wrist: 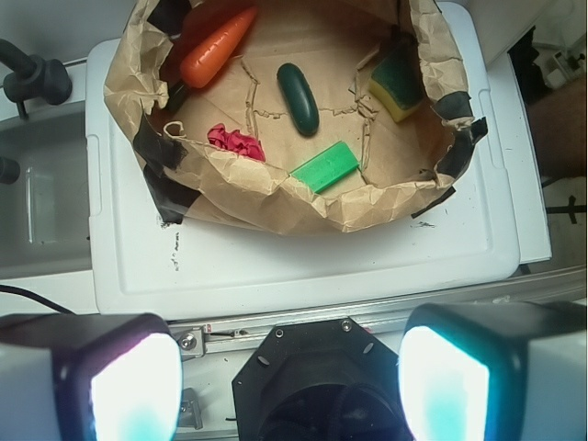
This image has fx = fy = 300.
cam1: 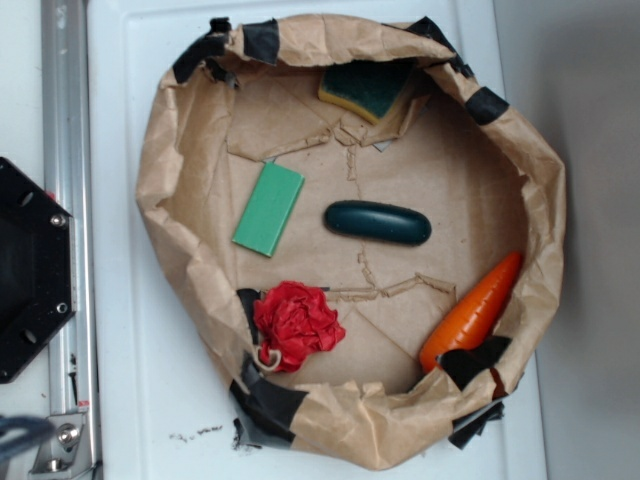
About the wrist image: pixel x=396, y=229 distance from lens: 28.9 cm
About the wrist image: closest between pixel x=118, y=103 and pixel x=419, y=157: pixel x=118, y=103
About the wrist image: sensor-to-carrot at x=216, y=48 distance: 27.8 cm
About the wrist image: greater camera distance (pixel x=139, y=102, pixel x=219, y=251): pixel x=219, y=251
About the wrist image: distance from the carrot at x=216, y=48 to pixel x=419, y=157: 22.0 cm
